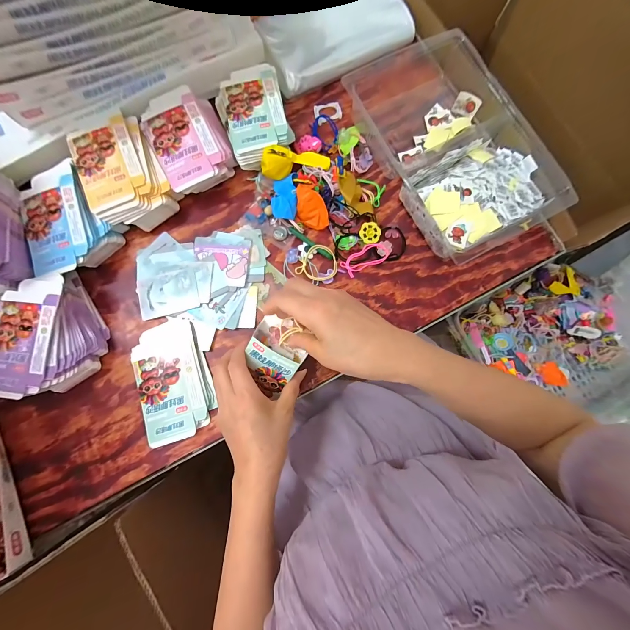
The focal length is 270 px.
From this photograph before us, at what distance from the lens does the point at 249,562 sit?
10.86 inches

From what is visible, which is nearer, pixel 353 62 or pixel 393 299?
pixel 393 299

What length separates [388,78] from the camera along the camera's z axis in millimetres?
474

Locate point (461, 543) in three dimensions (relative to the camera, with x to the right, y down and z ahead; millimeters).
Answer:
(101, 158, 189)

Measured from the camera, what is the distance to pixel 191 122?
15.68 inches

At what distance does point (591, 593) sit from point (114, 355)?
0.51 meters

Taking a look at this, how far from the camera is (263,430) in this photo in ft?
0.95

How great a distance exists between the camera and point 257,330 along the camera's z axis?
1.104 ft

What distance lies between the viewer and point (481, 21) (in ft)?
2.17

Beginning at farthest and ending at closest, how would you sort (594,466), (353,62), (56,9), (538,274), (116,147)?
1. (538,274)
2. (353,62)
3. (116,147)
4. (56,9)
5. (594,466)

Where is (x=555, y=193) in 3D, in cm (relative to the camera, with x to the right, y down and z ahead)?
(35.0, -17.7, 39.8)

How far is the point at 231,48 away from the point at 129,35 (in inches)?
5.70

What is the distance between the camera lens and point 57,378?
1.142 feet

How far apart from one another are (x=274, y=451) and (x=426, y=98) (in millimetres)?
593

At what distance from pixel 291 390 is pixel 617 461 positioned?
0.940 ft

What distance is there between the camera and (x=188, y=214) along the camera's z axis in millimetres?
429

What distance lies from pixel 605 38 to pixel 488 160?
1.358 ft

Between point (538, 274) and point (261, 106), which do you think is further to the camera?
point (538, 274)

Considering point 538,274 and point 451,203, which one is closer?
point 451,203

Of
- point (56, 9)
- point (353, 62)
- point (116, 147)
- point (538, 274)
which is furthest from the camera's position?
point (538, 274)

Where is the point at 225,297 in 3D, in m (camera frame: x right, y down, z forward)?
(-0.132, -0.027, 0.404)

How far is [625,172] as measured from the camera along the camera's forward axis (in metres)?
0.56

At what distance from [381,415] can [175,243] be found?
0.40 meters
